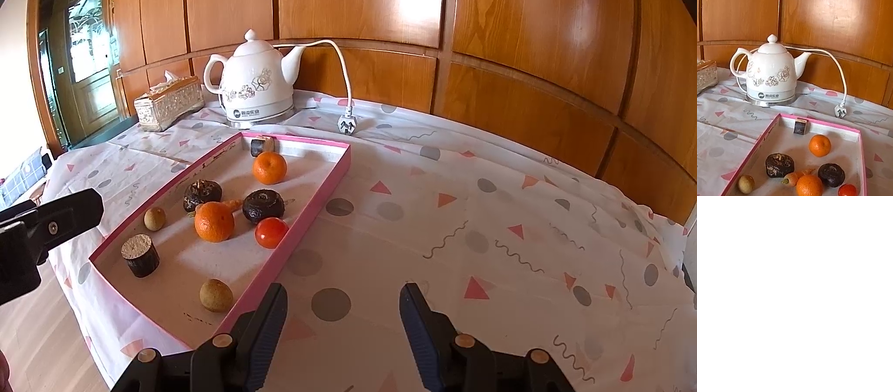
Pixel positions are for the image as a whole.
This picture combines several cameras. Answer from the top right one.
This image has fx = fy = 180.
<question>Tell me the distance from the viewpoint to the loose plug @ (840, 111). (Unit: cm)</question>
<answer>48.8 centimeters</answer>
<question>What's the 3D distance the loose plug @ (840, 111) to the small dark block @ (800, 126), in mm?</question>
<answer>164 millimeters</answer>
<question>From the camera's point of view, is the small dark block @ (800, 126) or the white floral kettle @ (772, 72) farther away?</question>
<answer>the white floral kettle</answer>
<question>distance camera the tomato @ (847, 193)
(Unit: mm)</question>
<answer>226 millimeters</answer>
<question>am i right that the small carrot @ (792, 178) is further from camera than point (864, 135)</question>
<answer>no</answer>
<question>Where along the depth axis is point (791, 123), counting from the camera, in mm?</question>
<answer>407 millimeters</answer>
